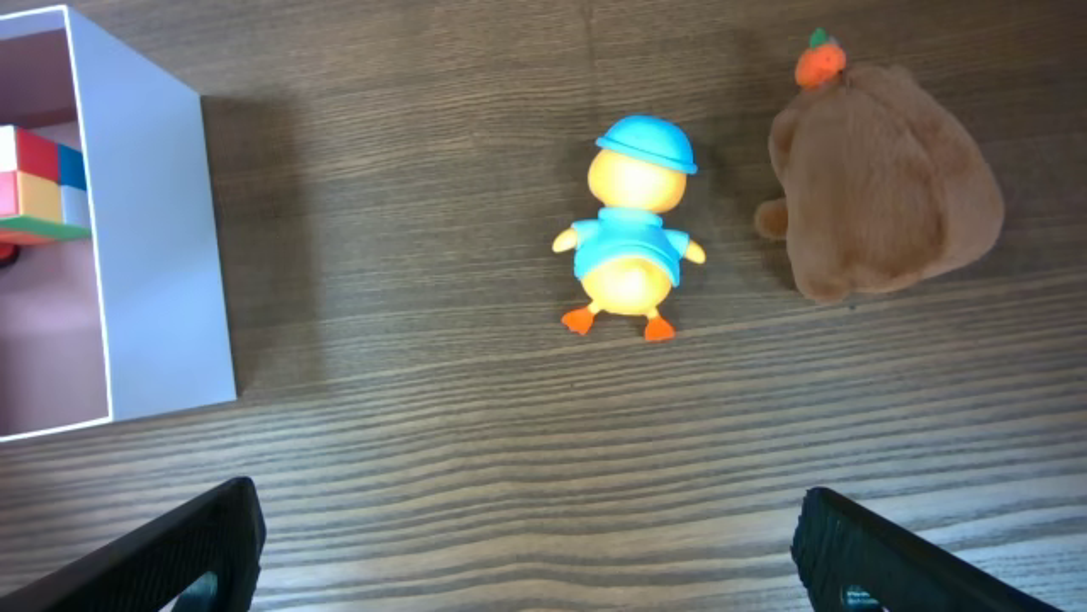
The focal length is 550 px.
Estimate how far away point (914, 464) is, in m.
0.303
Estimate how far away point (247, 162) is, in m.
0.333
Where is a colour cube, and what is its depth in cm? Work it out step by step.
Position in the image: (43, 179)
Opposite edges: (45, 138), (45, 242)
Apparent size = 242 − 138 = 104 px
Actual size ≈ 6.0 cm
Depth = focal length × actual size ÷ apparent size = 550 × 6.0 ÷ 104 = 31.7 cm
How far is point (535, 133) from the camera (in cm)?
32.5
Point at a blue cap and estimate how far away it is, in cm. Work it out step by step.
Position in the image: (642, 136)
Opposite edges: (611, 127), (692, 151)
Apparent size = √((692 − 611)² + (151 − 127)²) = 84 px
Actual size ≈ 4.3 cm
Depth = focal length × actual size ÷ apparent size = 550 × 4.3 ÷ 84 = 28.2 cm
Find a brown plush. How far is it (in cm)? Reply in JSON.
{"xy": [885, 218], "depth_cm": 23.9}
